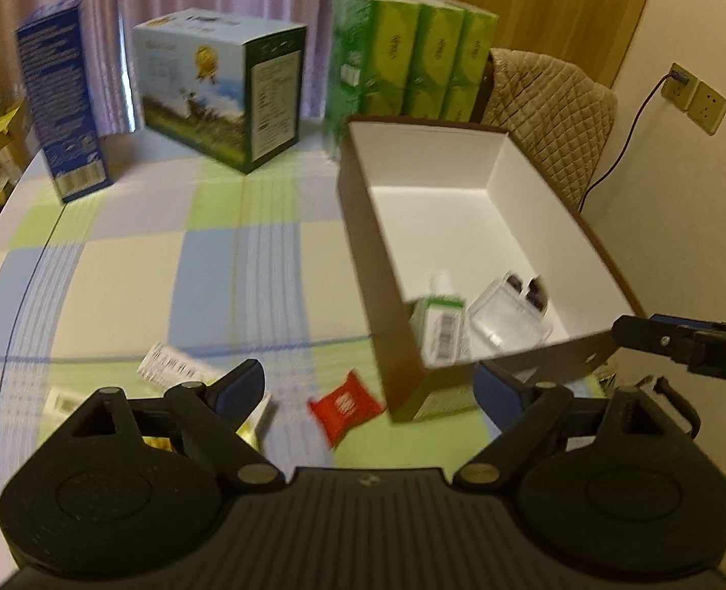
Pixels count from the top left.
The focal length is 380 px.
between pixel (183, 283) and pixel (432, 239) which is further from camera pixel (432, 239)
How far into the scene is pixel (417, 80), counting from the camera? 47.8cm
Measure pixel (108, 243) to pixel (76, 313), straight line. 10.8cm
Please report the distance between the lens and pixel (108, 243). 40.4cm
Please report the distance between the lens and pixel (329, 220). 48.3cm
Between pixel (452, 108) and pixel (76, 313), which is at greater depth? pixel (452, 108)
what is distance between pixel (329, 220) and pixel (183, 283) 20.0cm
